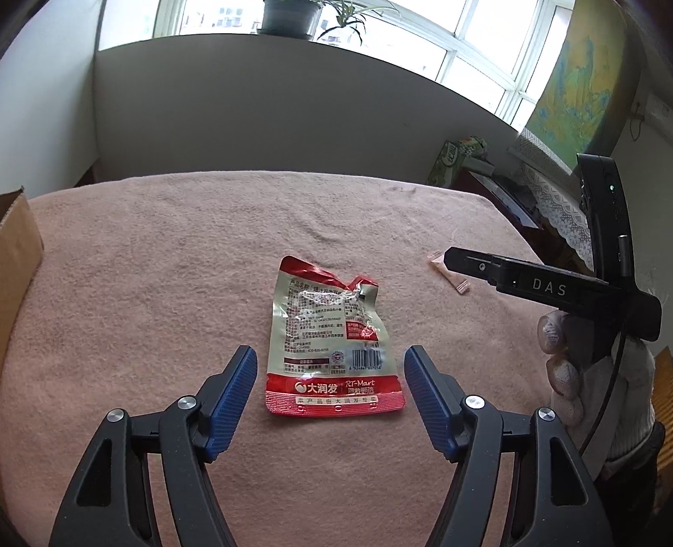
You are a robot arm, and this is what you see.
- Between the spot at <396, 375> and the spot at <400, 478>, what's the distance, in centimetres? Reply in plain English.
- Taking depth into account, the spot at <396, 375> and the spot at <400, 478> are 6.2 cm apart.
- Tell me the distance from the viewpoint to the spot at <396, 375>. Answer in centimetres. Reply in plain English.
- The distance between the lens and the spot at <396, 375> is 14.8 cm.
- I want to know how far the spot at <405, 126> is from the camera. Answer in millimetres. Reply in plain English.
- The spot at <405, 126> appears at a camera distance of 741 mm.
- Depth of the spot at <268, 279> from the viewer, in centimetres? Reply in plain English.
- In camera coordinates, the spot at <268, 279> has a depth of 18.0 cm.
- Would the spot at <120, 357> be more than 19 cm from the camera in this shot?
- No.
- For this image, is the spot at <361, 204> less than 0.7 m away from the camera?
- Yes.
